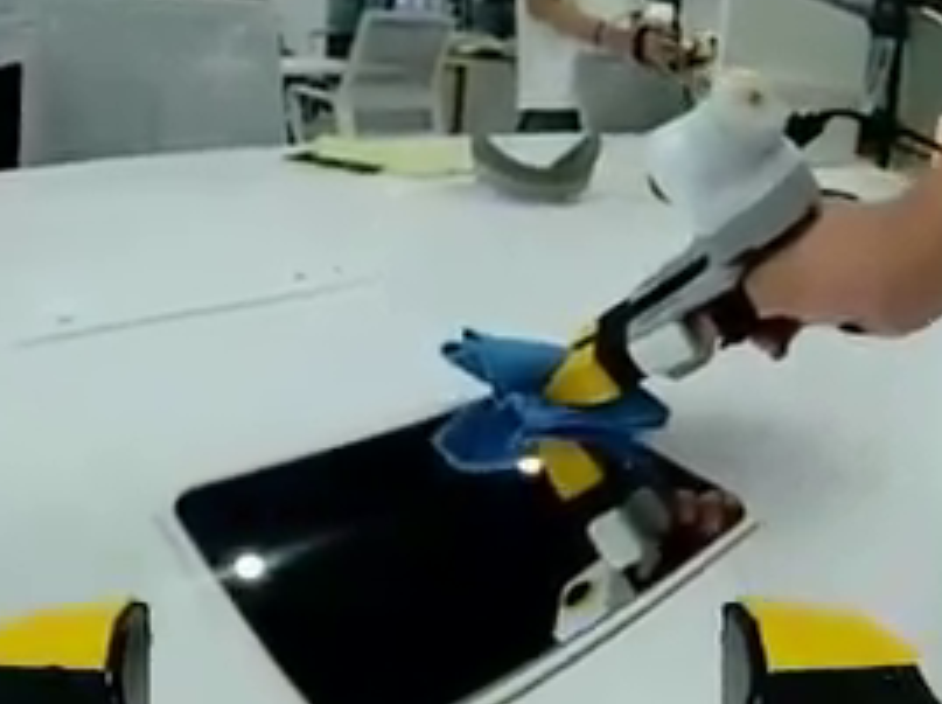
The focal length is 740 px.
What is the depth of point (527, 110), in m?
1.81
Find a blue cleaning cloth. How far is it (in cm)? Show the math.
Position in the image: (492, 432)
Edge pixels: (480, 401), (665, 416)
Span in the image = √((665 - 480)² + (416 - 401)²) = 186 px
True span ≈ 10.4 cm
Depth = focal length · true span / span in the image = 740 · 10.4 / 186 = 41.4 cm
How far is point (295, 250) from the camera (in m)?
0.67
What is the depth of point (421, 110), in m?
3.05
